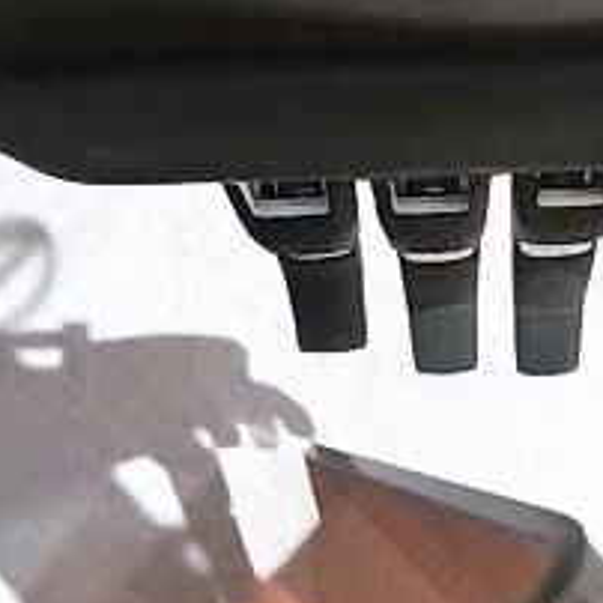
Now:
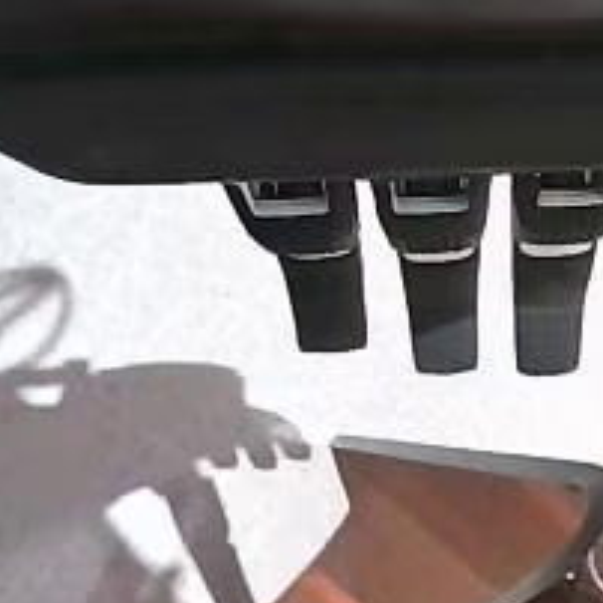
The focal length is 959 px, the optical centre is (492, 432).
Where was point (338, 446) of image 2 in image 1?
[313, 457]
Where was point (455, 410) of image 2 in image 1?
[435, 428]
